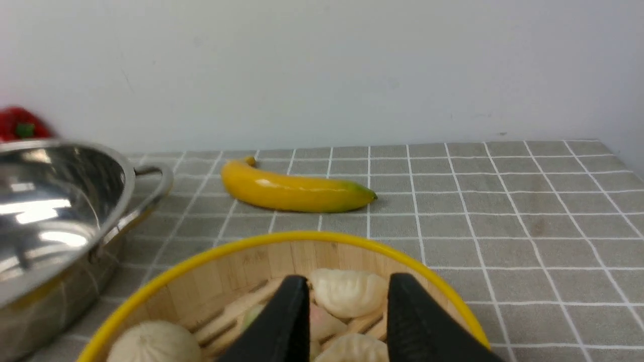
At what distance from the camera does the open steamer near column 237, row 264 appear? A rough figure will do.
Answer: 0.33 metres from the camera.
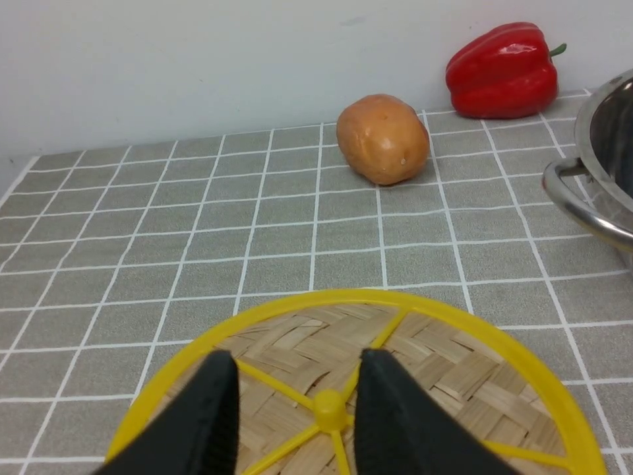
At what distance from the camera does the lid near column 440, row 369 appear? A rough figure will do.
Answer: 0.27 metres from the camera.
